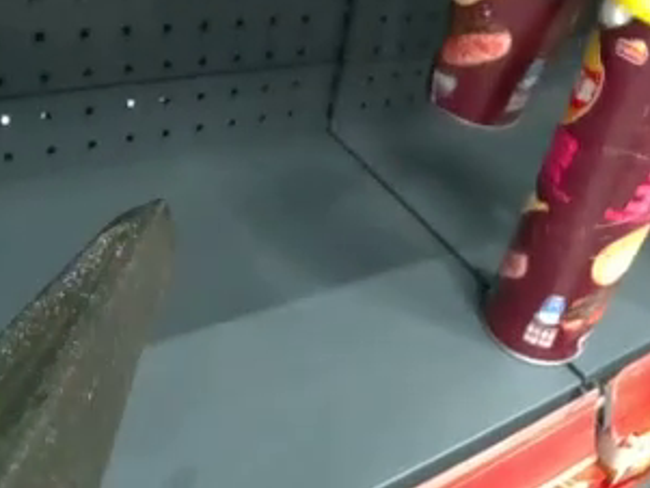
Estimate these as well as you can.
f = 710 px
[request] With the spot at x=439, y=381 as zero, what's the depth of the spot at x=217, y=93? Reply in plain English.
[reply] Along the optical axis, the spot at x=217, y=93 is offset behind the spot at x=439, y=381 by 11.9 cm.
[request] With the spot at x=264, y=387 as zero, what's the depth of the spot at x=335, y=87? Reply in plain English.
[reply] Along the optical axis, the spot at x=335, y=87 is offset behind the spot at x=264, y=387 by 19.2 cm.
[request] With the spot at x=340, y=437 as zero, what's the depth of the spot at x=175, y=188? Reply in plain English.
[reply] Along the optical axis, the spot at x=175, y=188 is offset behind the spot at x=340, y=437 by 13.6 cm.
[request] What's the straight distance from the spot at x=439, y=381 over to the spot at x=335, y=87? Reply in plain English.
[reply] The real-world distance between the spot at x=439, y=381 and the spot at x=335, y=87 is approximately 26.5 cm.
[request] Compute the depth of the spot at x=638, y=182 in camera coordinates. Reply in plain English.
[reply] The spot at x=638, y=182 sits 31.2 cm from the camera.
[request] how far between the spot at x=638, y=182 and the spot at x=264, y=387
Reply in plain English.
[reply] Taking depth into account, the spot at x=638, y=182 and the spot at x=264, y=387 are 20.5 cm apart.
